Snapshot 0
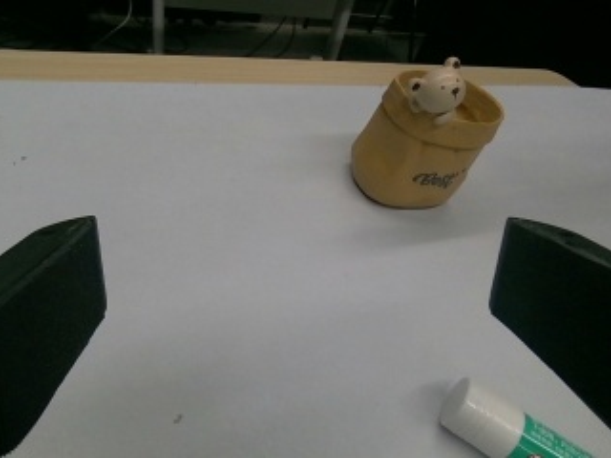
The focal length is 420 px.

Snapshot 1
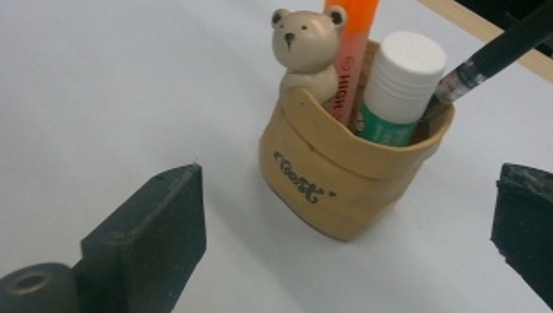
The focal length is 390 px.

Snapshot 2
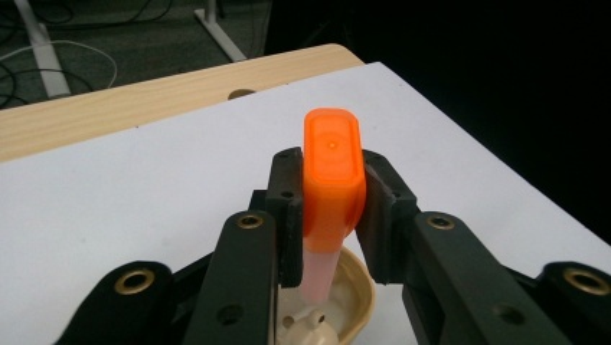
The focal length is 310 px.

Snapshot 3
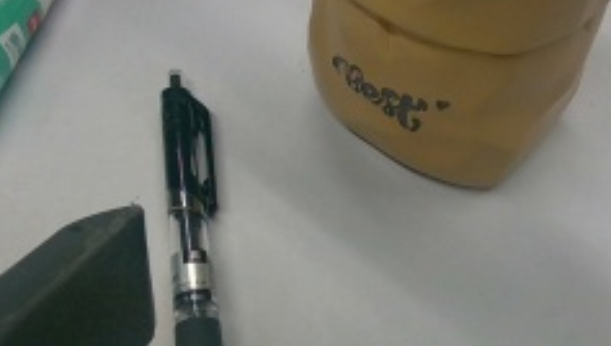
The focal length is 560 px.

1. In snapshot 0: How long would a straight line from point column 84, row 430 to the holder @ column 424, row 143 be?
24.4 centimetres.
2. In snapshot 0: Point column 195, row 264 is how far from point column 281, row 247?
5.5 centimetres.
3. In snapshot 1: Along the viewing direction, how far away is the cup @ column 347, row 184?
16.5 centimetres.
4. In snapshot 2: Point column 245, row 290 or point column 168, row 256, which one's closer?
Point column 245, row 290.
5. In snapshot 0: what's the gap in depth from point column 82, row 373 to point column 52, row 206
6.0 centimetres.
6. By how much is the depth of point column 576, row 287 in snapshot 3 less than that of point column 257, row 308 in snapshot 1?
2.8 centimetres.
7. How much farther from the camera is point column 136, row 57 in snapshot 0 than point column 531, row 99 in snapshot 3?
28.3 centimetres.
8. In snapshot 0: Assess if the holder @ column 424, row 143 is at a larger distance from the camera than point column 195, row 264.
Yep.
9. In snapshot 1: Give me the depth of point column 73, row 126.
23.2 centimetres.
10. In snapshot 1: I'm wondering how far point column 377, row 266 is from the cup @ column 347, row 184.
5.8 centimetres.
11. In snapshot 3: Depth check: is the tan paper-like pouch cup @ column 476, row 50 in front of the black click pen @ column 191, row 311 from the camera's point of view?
Yep.
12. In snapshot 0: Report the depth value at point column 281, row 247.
25.9 centimetres.
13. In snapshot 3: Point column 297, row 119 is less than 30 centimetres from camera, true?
Yep.
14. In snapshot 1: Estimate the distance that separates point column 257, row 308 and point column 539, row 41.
16.0 centimetres.
